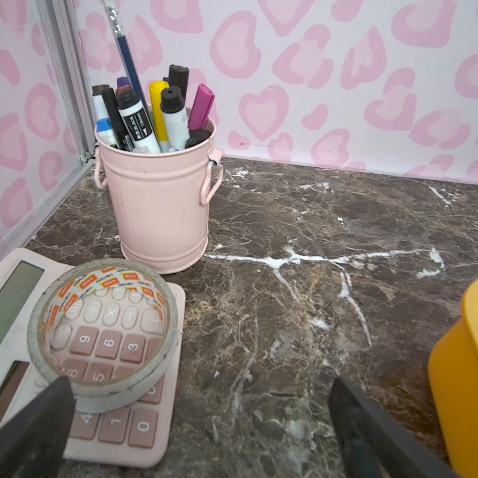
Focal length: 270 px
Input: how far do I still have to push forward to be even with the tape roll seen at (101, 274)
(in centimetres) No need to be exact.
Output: 11
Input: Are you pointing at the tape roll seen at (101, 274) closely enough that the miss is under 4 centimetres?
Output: No.
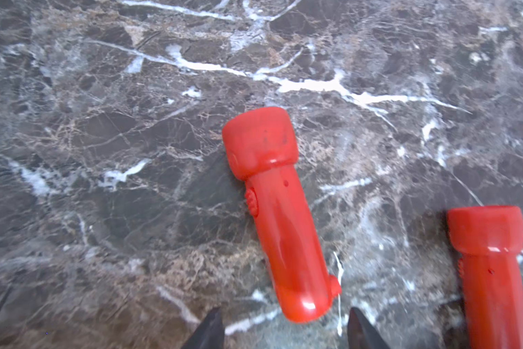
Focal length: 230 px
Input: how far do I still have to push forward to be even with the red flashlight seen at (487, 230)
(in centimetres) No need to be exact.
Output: 8
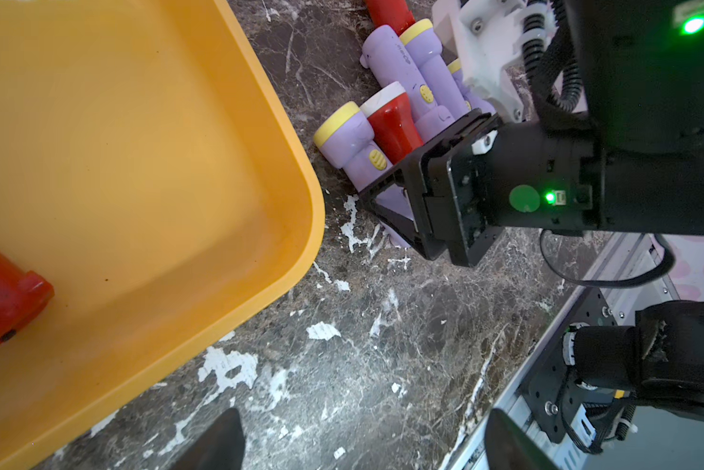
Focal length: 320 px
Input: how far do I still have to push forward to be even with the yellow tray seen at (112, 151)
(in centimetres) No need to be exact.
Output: 14
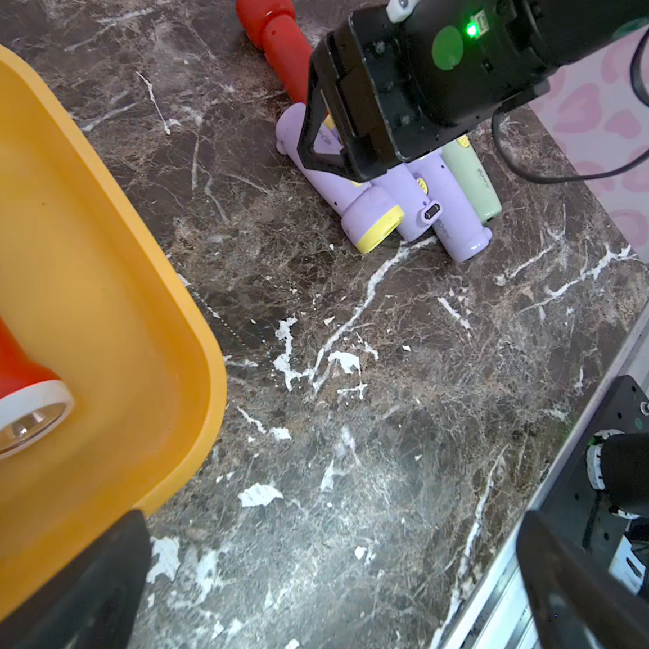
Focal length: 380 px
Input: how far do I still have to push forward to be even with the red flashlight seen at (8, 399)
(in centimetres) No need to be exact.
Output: 8
